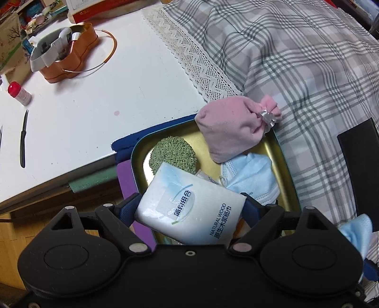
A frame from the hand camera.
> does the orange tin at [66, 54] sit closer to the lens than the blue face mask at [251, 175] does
No
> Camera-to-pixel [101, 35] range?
~352 millimeters
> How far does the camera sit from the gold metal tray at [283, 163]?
~225 millimeters
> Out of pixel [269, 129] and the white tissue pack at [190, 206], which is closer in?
The white tissue pack at [190, 206]
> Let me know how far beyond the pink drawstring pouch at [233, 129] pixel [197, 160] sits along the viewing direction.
~54 millimeters
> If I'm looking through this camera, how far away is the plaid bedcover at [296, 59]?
~215 millimeters
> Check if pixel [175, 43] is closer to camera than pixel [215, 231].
No
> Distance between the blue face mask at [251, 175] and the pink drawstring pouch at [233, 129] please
~60 millimeters
